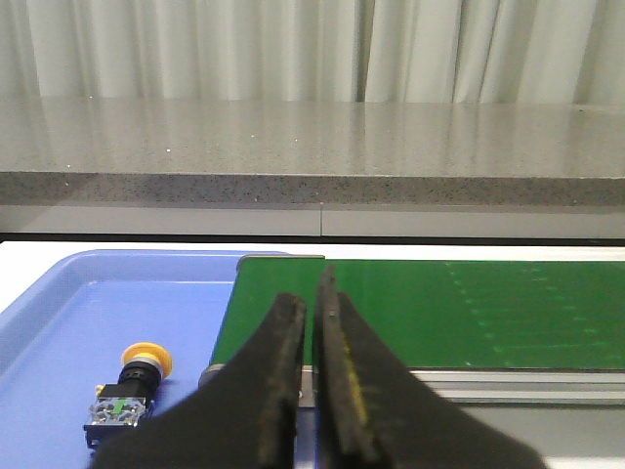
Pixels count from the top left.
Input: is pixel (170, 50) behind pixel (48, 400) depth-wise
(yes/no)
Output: yes
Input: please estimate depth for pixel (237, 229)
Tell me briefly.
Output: Somewhere near 63.1cm.
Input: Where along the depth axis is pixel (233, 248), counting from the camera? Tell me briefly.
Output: Somewhere near 61.9cm.
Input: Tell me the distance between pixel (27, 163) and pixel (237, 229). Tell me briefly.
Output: Looks like 28.5cm.
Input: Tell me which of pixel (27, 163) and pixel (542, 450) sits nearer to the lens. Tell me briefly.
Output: That's pixel (542, 450).
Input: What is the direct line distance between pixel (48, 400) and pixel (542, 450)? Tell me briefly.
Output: About 35.6cm apart.
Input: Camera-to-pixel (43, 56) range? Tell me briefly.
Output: Approximately 113.2cm.
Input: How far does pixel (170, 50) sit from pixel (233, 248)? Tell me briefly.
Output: ~71.3cm
